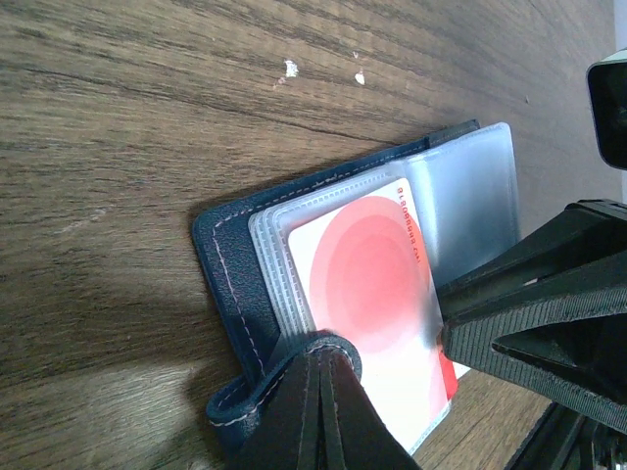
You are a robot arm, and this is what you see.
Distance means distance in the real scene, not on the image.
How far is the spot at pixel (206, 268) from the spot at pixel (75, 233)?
2.7 cm.

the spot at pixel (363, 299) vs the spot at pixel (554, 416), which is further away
The spot at pixel (554, 416).

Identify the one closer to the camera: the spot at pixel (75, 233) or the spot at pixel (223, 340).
The spot at pixel (75, 233).

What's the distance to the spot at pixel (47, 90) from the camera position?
7.0 cm.

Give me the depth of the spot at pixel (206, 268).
8.9 cm.

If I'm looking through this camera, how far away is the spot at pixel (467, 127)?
19.3 cm.

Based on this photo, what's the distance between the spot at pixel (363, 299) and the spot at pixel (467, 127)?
12.5 cm.

